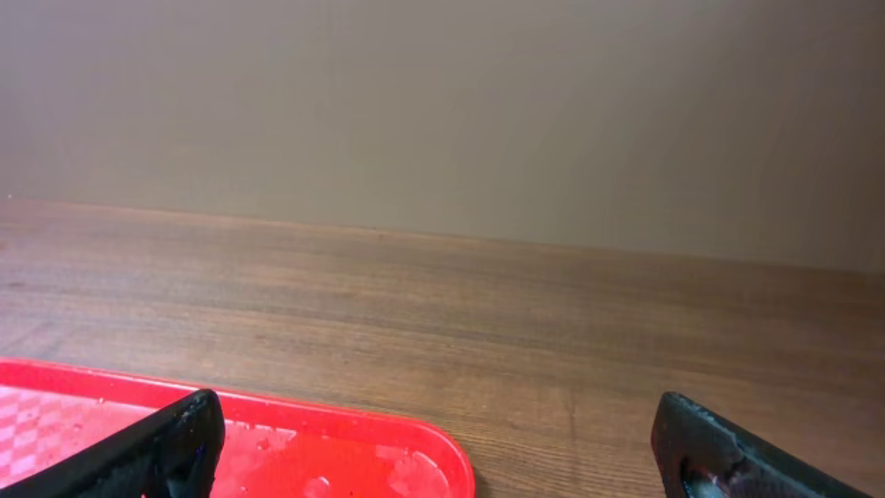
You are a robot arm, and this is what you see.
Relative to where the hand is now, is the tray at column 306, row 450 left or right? left
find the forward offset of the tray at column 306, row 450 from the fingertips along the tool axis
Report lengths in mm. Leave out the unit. 142
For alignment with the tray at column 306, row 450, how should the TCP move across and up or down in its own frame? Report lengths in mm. left: 89 / down: 176
